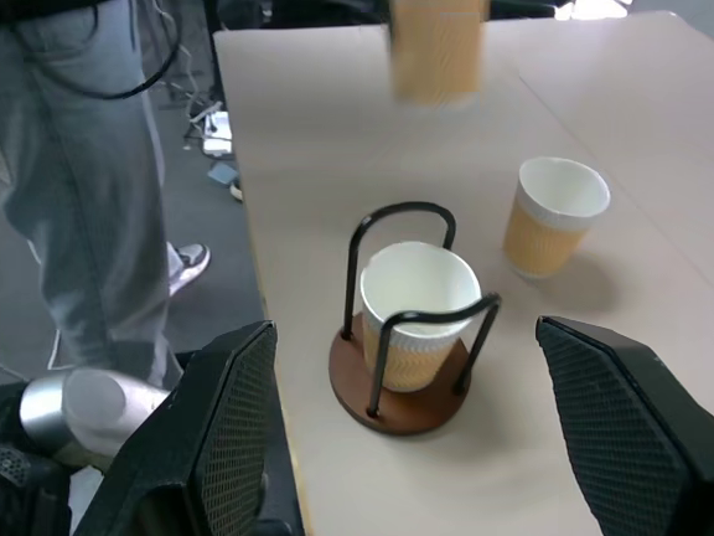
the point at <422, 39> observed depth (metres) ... 0.261
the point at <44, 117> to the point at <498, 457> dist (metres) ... 0.582
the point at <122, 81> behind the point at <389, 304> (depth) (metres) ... 0.286
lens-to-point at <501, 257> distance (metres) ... 0.432
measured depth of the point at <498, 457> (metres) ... 0.319
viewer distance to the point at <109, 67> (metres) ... 0.562
